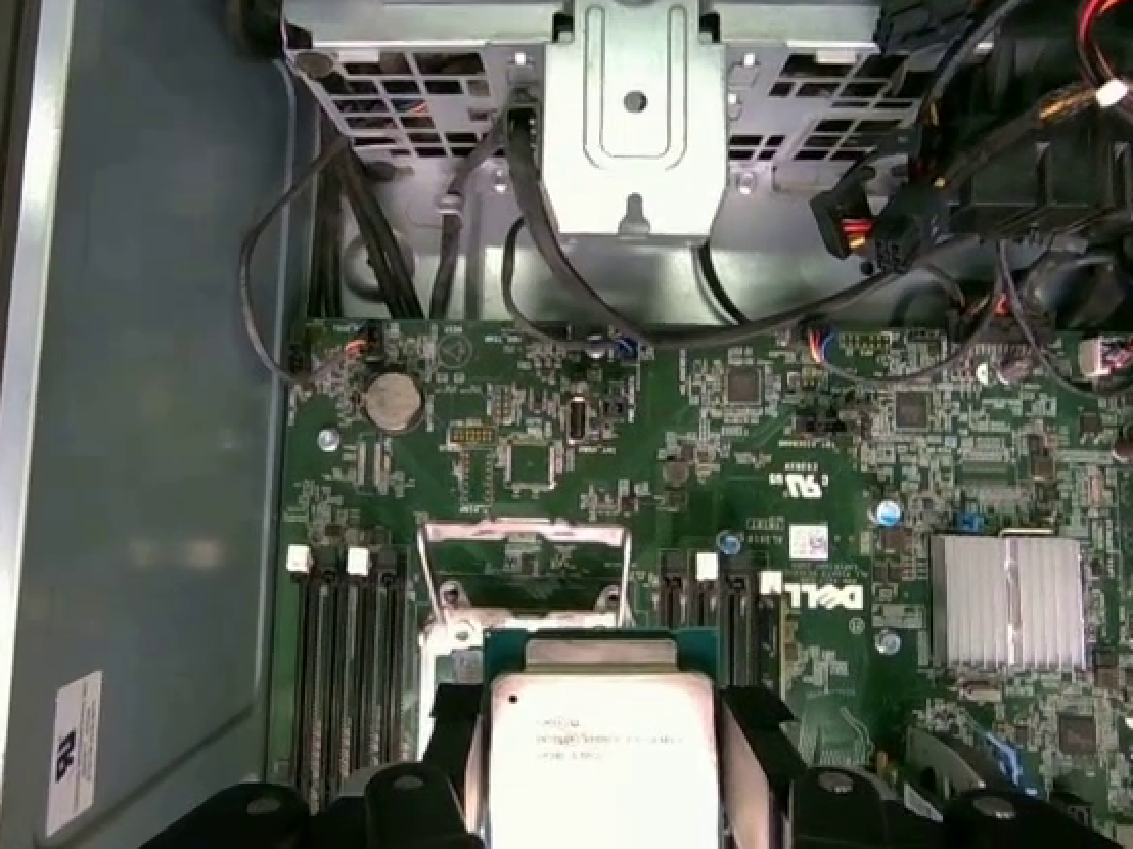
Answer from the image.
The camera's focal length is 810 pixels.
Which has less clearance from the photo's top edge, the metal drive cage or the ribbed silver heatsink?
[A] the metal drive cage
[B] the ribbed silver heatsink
[A] the metal drive cage
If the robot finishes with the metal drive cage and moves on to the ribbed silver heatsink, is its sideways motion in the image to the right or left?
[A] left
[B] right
[B] right
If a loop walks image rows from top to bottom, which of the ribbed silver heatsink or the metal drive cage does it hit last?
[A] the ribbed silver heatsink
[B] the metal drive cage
[A] the ribbed silver heatsink
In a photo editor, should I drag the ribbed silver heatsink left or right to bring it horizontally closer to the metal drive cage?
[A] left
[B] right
[A] left
